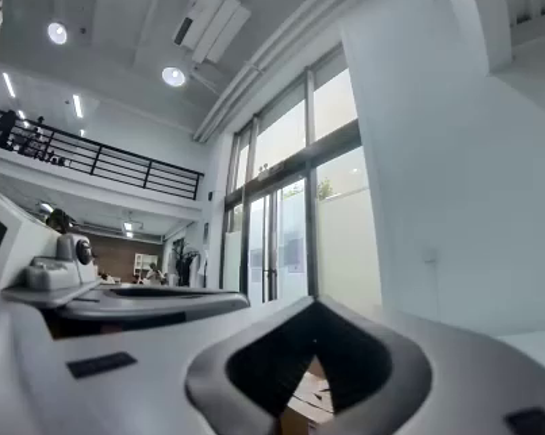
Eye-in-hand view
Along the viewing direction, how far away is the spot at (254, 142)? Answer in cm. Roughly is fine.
About 394 centimeters from the camera.

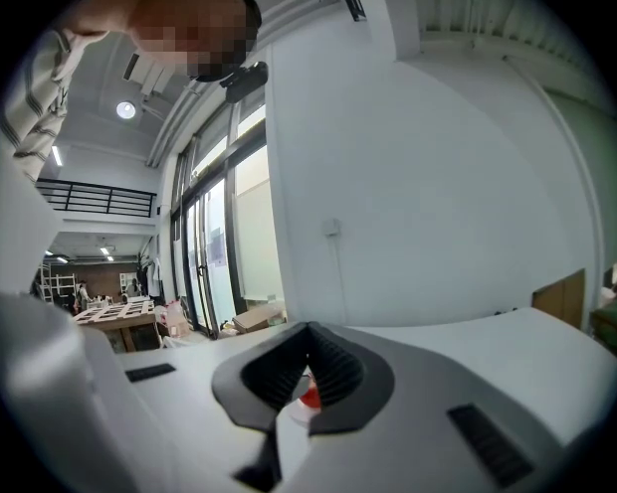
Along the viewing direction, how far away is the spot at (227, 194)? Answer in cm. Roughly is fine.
About 164 centimeters from the camera.

